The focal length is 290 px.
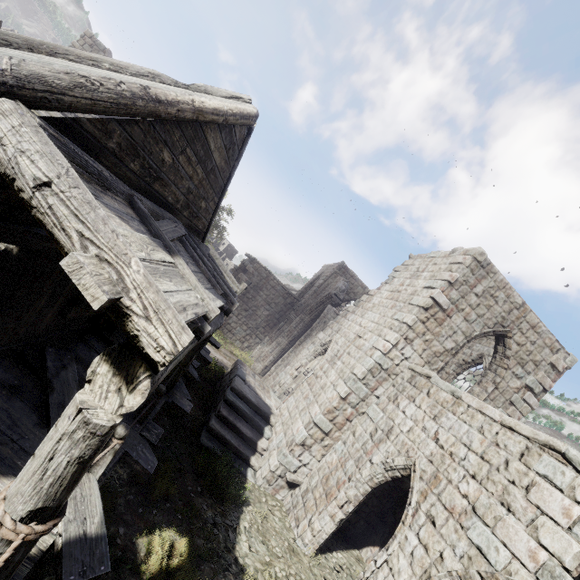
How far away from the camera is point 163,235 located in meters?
4.63

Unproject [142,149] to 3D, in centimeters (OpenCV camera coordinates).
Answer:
(-225, -216, 444)

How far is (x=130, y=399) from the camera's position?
253 centimetres

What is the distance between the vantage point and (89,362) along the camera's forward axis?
5.69 meters

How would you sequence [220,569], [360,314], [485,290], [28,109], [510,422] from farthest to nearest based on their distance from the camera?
[360,314]
[485,290]
[510,422]
[220,569]
[28,109]

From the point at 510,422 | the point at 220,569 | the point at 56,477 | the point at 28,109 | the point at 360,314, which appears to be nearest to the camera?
the point at 56,477

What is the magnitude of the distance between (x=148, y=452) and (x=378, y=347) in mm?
7535

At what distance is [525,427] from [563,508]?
1.51 meters

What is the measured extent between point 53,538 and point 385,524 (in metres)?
10.5

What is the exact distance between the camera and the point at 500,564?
4.67m

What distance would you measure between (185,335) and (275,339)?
1997 cm

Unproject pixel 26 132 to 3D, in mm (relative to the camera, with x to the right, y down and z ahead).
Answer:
(-2087, -1246, 2299)

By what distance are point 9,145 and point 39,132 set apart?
0.27 m

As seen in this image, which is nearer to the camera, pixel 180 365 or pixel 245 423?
pixel 180 365

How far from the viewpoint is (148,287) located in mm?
2457

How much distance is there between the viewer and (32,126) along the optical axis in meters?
2.37

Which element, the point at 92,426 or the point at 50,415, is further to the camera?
the point at 50,415

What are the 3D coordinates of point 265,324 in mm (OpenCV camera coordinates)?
(-1967, 2857, 23750)

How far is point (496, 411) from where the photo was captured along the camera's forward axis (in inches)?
258

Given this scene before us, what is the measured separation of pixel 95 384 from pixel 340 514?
8064mm

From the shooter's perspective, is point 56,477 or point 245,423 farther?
point 245,423

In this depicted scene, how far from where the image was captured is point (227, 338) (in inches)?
923

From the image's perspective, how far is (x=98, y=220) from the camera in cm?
239
